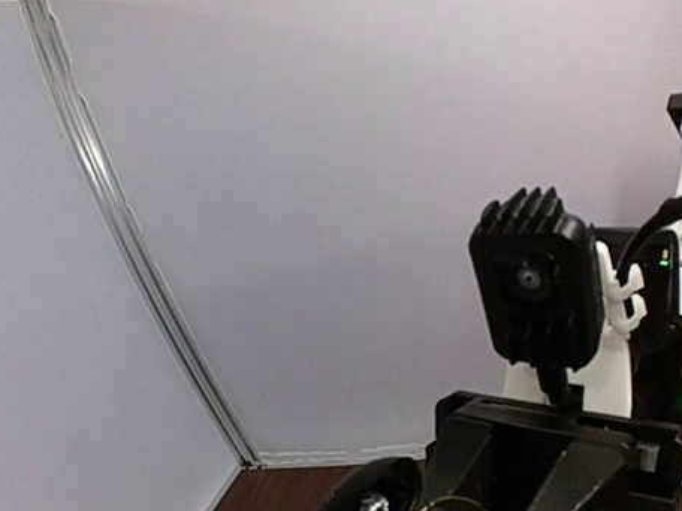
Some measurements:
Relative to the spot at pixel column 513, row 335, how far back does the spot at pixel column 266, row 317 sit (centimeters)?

62.3 cm.

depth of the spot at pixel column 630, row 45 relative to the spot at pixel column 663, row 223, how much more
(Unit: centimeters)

33.9 cm.

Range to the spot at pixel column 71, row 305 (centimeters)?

68.4 cm.

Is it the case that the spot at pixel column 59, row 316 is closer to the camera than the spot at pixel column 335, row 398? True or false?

True.

